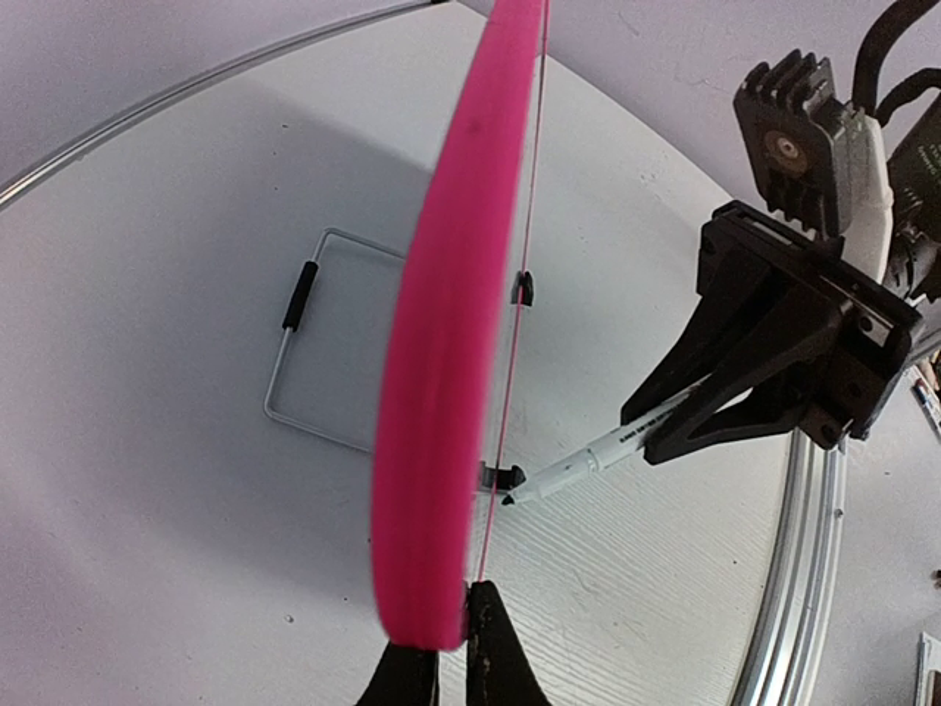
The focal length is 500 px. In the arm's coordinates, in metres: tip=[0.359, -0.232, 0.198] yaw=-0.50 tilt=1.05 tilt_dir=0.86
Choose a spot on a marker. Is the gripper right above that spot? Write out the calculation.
Marker: at (622, 441)
Where the gripper would land: (343, 613)
Offset right in the image ≈ 0.063 m
Offset up in the image ≈ 0.049 m
Image right, in the arm's axes = (cos(yaw), sin(yaw)) = (cos(-0.50), sin(-0.50)) = (0.878, -0.479)
Image up, in the arm's axes = (-sin(yaw), cos(yaw)) = (0.479, 0.878)
Move = offset right × image right + offset up × image up = 0.063 × (0.878, -0.479) + 0.049 × (0.479, 0.878) = (0.079, 0.013) m
New position = tip + move = (0.359, -0.232) + (0.079, 0.013) = (0.438, -0.219) m
Length of the move = √(0.079² + 0.013²) = 0.080 m
Lined up (within 0.02 m)? 0.080 ≥ 0.02, so no
